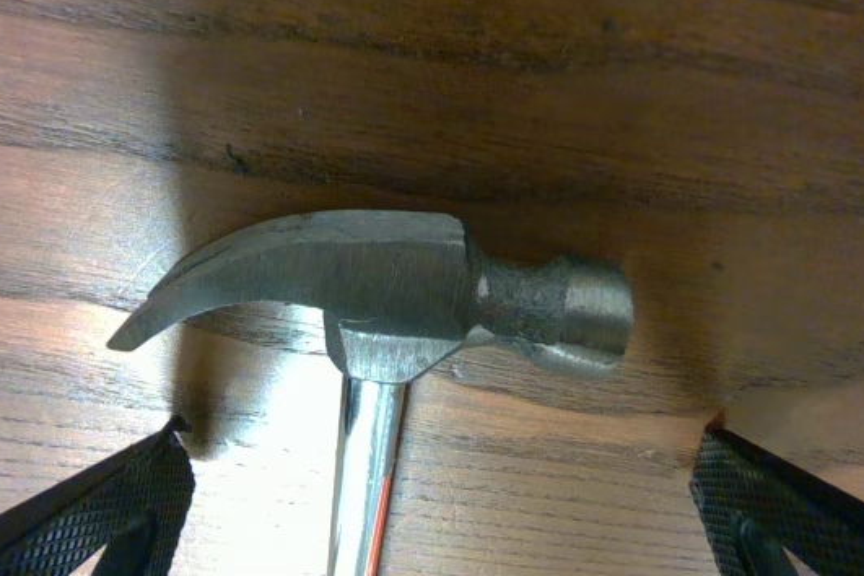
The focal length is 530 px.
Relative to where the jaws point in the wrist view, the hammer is 40 millimeters up.
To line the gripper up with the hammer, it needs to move 2 millimeters left.
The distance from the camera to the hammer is 70 millimeters.
